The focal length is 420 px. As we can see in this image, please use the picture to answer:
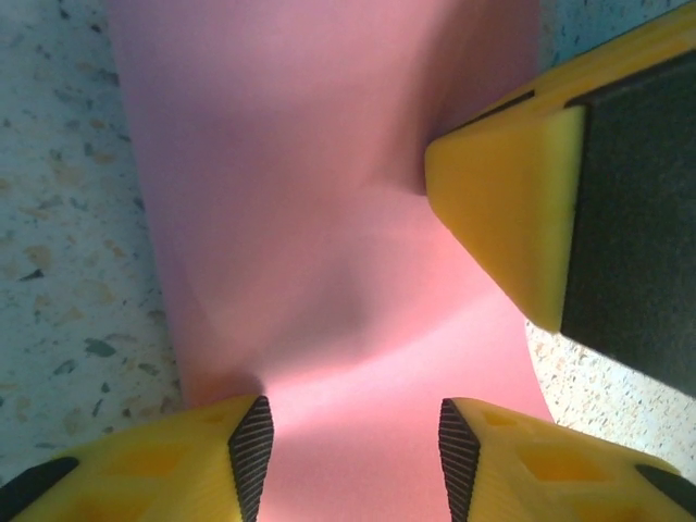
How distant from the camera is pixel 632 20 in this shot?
10.5cm

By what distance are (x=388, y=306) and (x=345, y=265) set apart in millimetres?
17

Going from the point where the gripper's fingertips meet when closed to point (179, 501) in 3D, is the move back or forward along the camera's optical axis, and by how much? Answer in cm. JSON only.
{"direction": "back", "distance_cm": 3.9}

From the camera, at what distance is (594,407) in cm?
17.0

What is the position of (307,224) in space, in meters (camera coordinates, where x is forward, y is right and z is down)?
(0.081, -0.008, -0.007)

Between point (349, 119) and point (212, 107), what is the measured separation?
2.5 cm

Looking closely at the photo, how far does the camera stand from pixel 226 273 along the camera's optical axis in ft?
0.253

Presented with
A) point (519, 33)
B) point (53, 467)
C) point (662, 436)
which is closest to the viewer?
point (53, 467)

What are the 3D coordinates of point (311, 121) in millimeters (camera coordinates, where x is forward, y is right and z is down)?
(75, -6, -25)

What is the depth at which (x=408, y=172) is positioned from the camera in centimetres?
8.9

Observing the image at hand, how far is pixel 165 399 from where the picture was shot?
81 millimetres

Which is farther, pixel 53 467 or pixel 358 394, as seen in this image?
pixel 358 394

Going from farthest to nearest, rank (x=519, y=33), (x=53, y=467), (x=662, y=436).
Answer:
(x=662, y=436), (x=519, y=33), (x=53, y=467)

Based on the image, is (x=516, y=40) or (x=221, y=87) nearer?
(x=221, y=87)

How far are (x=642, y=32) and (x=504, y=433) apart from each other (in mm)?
75

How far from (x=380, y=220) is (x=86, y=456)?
2.56 inches

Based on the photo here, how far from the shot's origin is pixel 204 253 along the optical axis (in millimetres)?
74

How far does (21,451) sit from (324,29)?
0.288ft

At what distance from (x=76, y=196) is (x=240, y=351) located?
4.0cm

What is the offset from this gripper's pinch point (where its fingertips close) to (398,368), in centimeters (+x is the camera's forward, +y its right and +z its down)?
(1.4, 1.1, -0.7)

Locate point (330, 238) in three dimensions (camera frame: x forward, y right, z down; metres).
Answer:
(0.085, -0.004, -0.004)

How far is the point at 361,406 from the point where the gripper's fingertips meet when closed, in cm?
1.2

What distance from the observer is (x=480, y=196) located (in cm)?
7.2

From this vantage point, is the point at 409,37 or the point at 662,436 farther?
the point at 662,436

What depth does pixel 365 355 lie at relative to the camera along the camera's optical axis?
100mm

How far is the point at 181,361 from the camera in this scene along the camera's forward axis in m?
0.079

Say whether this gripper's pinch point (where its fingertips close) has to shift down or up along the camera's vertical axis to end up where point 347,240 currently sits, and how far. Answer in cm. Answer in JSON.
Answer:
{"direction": "up", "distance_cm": 3.8}
